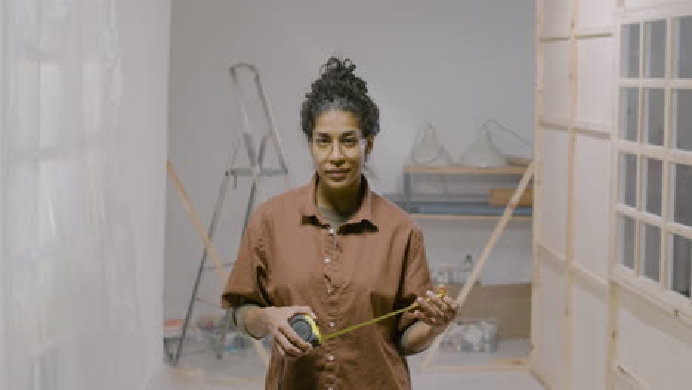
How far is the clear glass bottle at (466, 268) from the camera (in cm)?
612.5
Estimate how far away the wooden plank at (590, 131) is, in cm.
414.8
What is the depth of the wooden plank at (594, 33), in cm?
410.9
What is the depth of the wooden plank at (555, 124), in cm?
475.4
